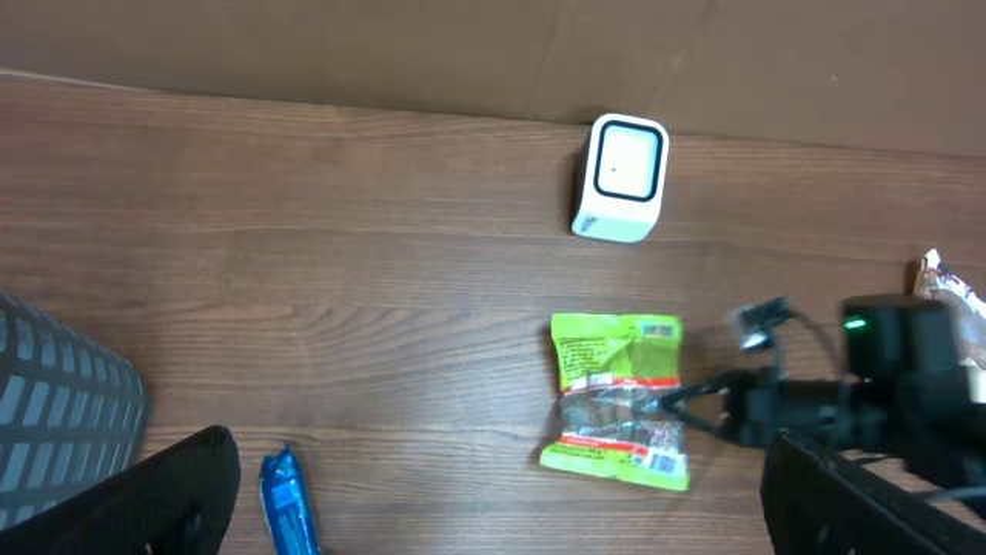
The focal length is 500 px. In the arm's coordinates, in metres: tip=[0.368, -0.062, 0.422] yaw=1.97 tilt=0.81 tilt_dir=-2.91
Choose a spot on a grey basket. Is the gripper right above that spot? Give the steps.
Grey basket: at (73, 392)
Going straight down, the gripper lands at: (421, 456)
Error right in the image ≈ -0.239 m
Error up in the image ≈ 0.038 m
Image right, in the arm's axes = (cos(yaw), sin(yaw)) = (cos(1.97), sin(1.97)) = (-0.389, 0.921)
Image up, in the arm's axes = (-sin(yaw), cos(yaw)) = (-0.921, -0.389)
Move = error right × image right + error up × image up = -0.239 × (-0.389, 0.921) + 0.038 × (-0.921, -0.389) = (0.058, -0.235) m
Target = tip + move = (0.368, -0.062) + (0.058, -0.235) = (0.426, -0.297) m
Distance to move = √(0.058² + (-0.235)²) = 0.242 m
Lined up (within 0.02 m)? 0.242 ≥ 0.02, so no
